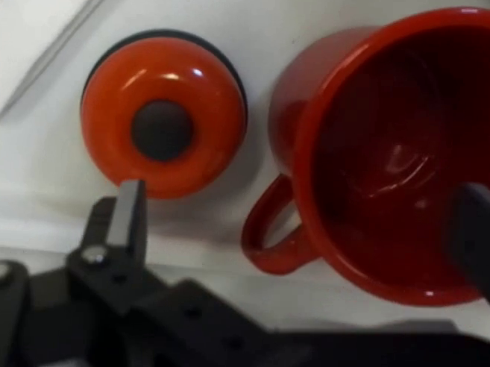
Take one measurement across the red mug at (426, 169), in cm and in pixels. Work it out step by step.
True span ≈ 8.8 cm
Opposite edges: (398, 302), (462, 8)
Apparent span = √((462 - 398)² + (302 - 8)²) = 301 px
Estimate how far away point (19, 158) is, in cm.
24.6
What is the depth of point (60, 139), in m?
0.244
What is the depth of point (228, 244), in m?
0.244
